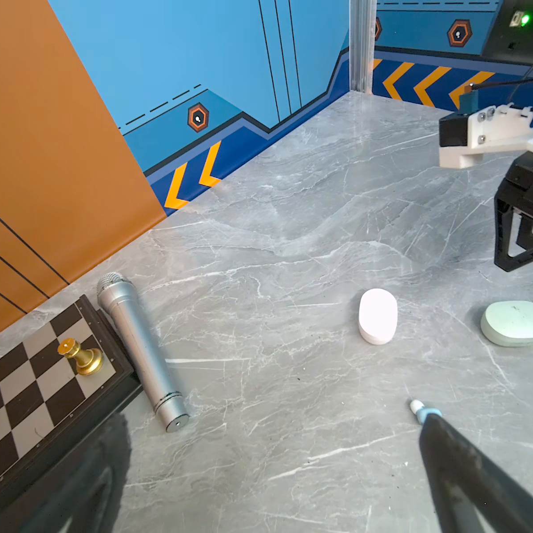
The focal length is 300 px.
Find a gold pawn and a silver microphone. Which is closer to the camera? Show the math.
Gold pawn: at (88, 358), depth ≈ 33.3 cm
Silver microphone: at (115, 289), depth ≈ 40.5 cm
Comparison: 33.3 < 40.5
Closer: gold pawn
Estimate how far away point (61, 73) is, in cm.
39.5
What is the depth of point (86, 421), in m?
0.320
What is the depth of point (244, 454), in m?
0.294
